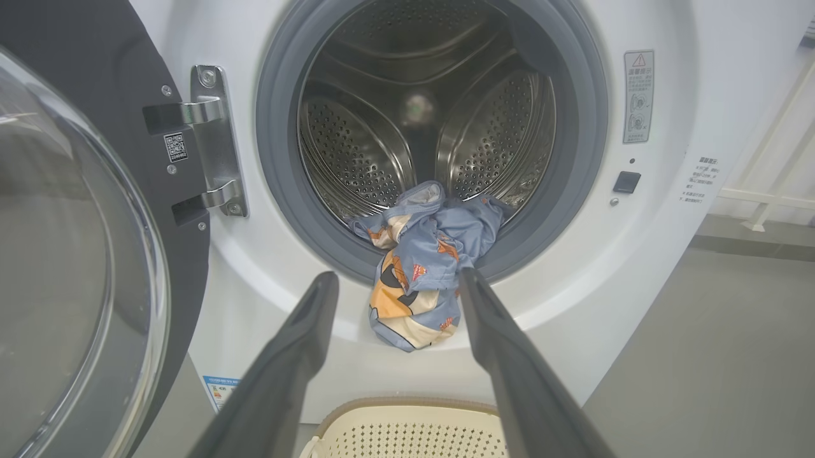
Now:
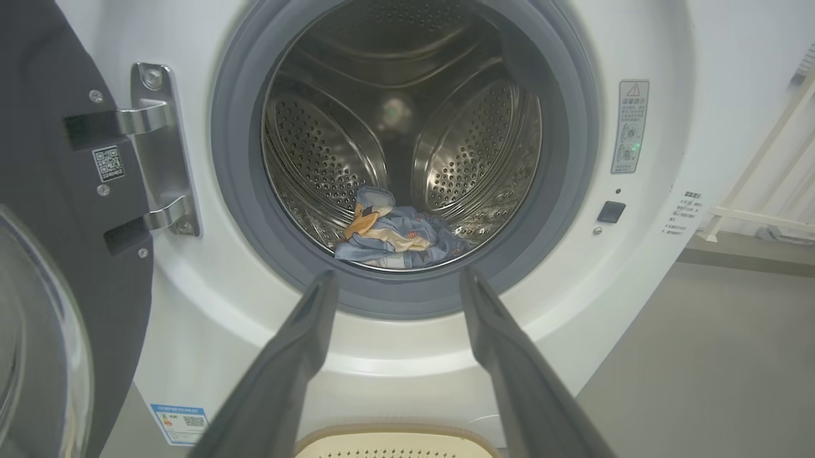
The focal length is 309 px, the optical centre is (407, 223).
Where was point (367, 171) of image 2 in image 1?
[394, 167]
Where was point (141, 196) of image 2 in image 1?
[200, 176]
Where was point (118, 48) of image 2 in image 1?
[182, 51]
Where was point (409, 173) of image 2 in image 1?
[433, 166]
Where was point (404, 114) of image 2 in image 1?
[427, 109]
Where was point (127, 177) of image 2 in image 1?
[190, 159]
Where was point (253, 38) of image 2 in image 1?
[289, 38]
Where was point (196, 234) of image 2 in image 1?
[244, 215]
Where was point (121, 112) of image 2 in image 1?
[184, 105]
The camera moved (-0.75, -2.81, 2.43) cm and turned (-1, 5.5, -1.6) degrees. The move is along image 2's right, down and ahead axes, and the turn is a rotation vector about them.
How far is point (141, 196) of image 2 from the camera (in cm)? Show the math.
Same point in image 1: (200, 176)
Lens distortion: too large to triangulate
Estimated depth ≈ 20.5 cm
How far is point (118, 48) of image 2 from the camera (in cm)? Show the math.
Same point in image 1: (182, 51)
Lens distortion: too large to triangulate
Estimated depth ≈ 18.5 cm
